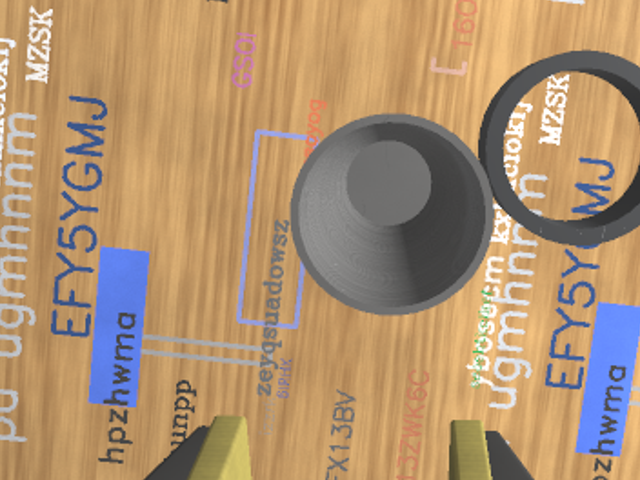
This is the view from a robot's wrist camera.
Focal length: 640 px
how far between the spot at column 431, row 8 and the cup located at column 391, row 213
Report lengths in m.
Roughly 0.10 m in a straight line.
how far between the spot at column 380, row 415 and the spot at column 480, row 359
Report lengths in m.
Roughly 0.06 m in a straight line.
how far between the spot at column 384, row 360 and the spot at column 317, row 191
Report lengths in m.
Roughly 0.13 m in a straight line.
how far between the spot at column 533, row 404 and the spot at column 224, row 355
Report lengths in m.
Roughly 0.16 m in a straight line.
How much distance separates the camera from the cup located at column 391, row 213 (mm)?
It's roughly 319 mm from the lens.
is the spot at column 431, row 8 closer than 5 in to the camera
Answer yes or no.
No.
